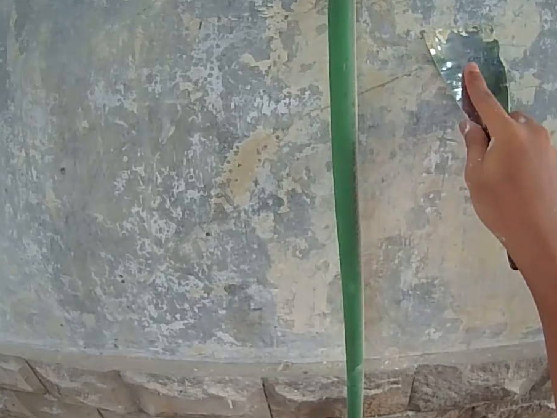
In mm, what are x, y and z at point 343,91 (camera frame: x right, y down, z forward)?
(42, -83, 255)

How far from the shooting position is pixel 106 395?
46.0 centimetres

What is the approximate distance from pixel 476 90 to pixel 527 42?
0.092 meters

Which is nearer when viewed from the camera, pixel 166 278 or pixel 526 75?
pixel 526 75

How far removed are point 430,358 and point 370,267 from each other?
0.166m

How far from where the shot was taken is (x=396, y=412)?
45.5 centimetres

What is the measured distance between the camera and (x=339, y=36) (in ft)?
0.794

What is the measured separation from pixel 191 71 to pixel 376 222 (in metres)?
0.220

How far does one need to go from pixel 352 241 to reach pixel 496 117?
0.493ft

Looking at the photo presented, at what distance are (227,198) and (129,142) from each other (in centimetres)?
11.0

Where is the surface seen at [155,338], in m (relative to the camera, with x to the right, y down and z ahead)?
(-0.162, 0.156, 0.444)

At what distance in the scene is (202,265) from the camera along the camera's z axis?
1.272 feet

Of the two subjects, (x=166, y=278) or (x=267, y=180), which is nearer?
(x=267, y=180)

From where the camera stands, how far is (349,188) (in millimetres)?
286

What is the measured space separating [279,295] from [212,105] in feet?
0.677

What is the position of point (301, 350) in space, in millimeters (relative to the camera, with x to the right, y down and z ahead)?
(24, 171, 437)

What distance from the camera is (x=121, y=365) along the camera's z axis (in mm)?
458

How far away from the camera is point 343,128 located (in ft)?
0.876

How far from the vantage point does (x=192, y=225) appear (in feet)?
1.205

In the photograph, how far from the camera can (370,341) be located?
426mm
